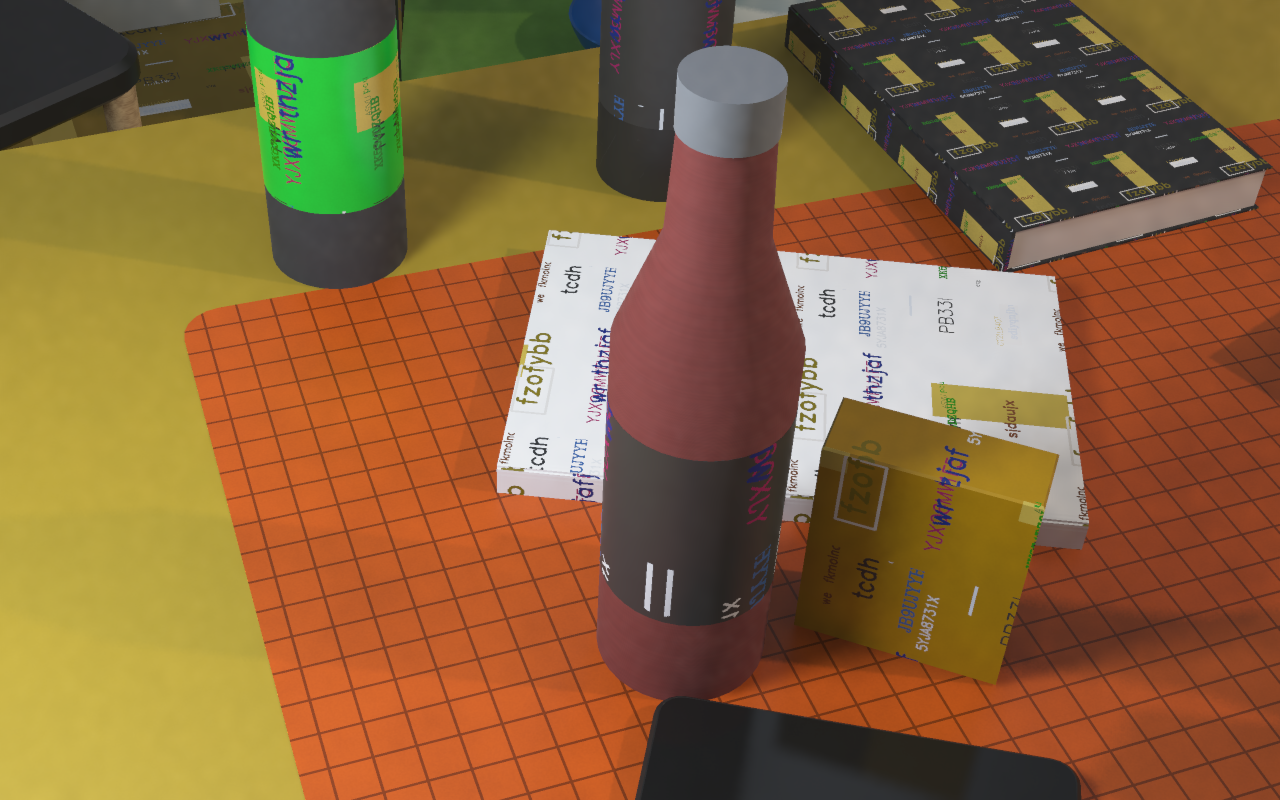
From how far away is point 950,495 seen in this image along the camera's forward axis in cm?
57.1

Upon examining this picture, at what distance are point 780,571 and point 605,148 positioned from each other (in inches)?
10.20

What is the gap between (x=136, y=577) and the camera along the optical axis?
2.097 ft

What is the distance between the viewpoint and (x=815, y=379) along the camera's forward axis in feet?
2.35

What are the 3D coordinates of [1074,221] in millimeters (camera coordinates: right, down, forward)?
(197, -81, 799)

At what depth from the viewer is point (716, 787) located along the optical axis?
0.57m

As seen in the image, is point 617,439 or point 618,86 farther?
point 618,86

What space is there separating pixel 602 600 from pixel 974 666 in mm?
133

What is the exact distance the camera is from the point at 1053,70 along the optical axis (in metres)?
0.89

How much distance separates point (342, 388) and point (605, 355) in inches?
4.26

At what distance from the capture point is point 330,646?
61.9cm

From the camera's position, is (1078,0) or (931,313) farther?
(1078,0)

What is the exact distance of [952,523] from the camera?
1.896ft

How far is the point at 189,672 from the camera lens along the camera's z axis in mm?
608

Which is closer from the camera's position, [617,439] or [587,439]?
[617,439]

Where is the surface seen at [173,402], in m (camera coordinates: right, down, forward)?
(-0.188, 0.001, 0.710)

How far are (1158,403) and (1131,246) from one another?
0.363 feet

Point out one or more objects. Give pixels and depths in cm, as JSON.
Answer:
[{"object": "box", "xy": [921, 538], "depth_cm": 58.7}]
